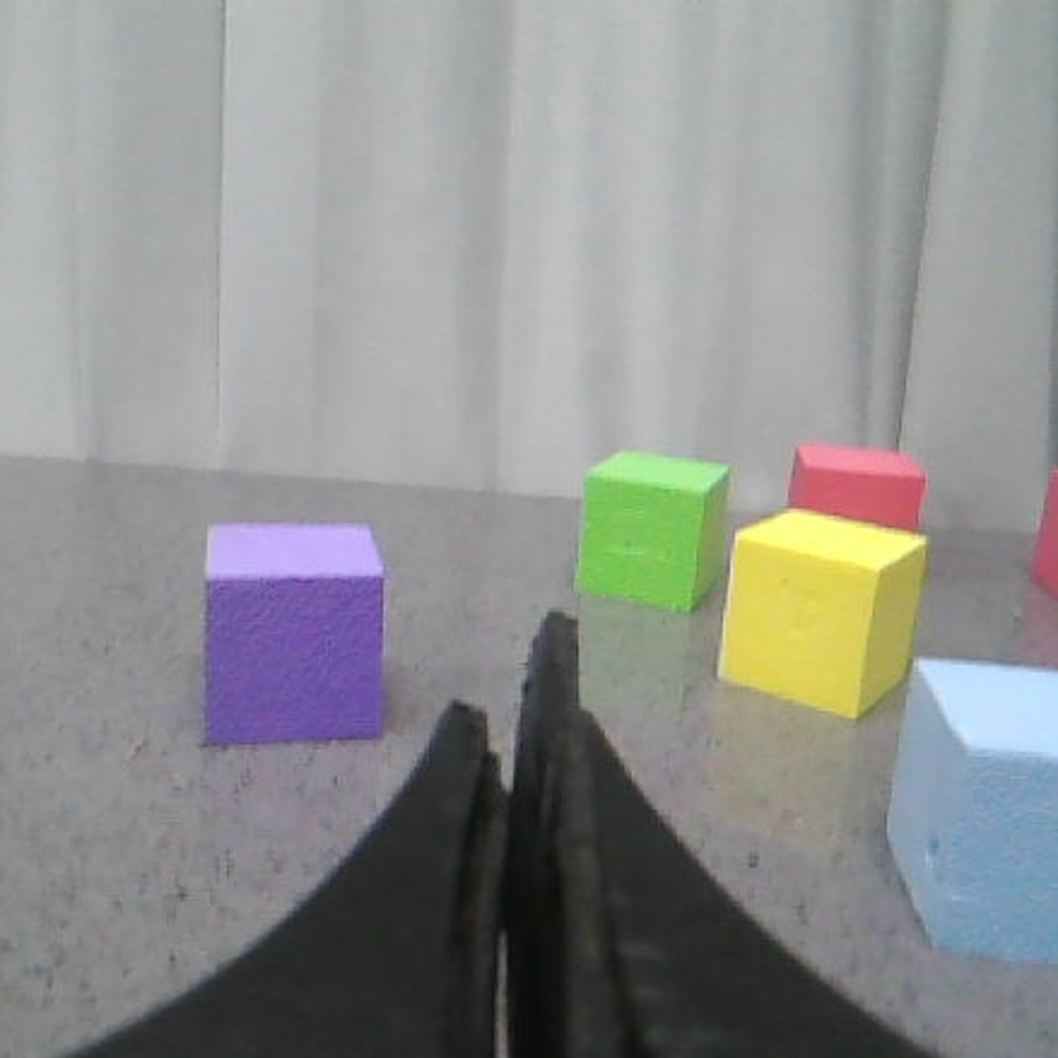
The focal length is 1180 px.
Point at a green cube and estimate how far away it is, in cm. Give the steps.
Pixel: (654, 512)
Edges: (643, 600), (664, 457)
Apparent size = sqrt((664 - 643)**2 + (600 - 457)**2) = 145 px
Actual size ~ 7.5 cm
Depth = focal length * actual size / apparent size = 1180 * 7.5 / 145 = 61.0 cm
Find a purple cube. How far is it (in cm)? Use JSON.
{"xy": [295, 591], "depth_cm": 39.7}
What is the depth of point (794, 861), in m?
0.361
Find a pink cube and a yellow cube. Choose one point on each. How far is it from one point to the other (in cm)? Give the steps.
Pink cube: at (856, 483), depth ~ 62.5 cm
Yellow cube: at (825, 589), depth ~ 45.9 cm
Offset across the image ~ 7.5 cm
Depth offset = 62.5 - 45.9 = 16.6 cm
Straight-line distance = sqrt(offset across the image**2 + depth offset**2) = sqrt(7.5**2 + 16.6**2) = 18.2 cm
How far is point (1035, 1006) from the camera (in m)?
0.303
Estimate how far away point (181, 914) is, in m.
0.313
